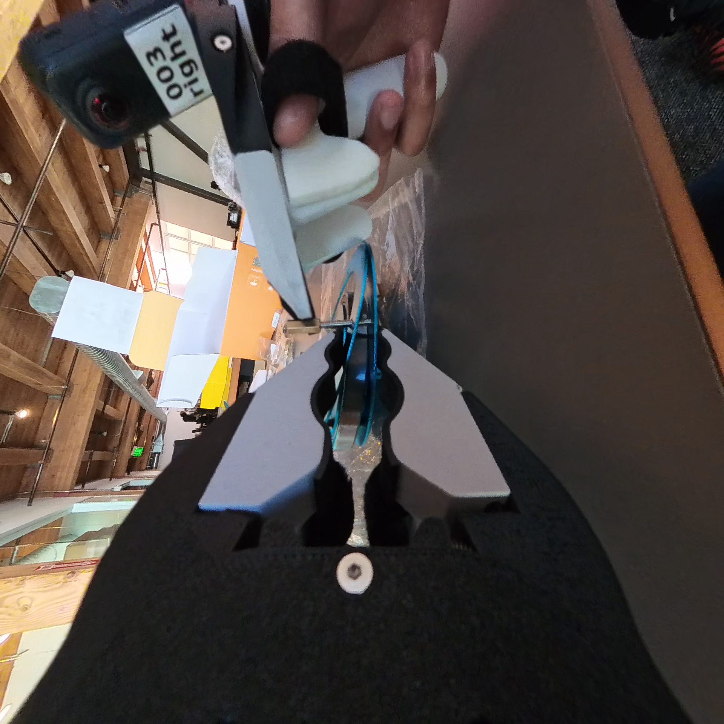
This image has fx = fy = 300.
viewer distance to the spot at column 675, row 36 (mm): 734
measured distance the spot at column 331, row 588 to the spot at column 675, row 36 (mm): 1315
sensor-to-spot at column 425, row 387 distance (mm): 97
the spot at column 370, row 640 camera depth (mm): 43
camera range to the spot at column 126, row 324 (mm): 1213
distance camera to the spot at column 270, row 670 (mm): 40
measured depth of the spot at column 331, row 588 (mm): 48
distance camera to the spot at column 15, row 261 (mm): 3962
